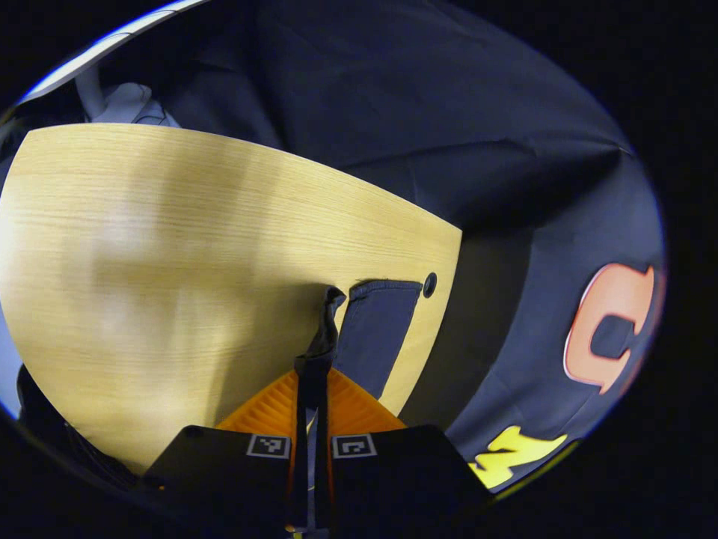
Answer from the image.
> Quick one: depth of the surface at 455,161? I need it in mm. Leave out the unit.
515
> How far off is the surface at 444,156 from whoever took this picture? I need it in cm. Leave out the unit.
52.2
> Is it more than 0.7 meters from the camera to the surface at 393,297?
no
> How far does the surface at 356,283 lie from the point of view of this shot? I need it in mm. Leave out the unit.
326
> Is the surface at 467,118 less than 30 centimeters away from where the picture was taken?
no
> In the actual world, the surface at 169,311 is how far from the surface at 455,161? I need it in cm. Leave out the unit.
65.4
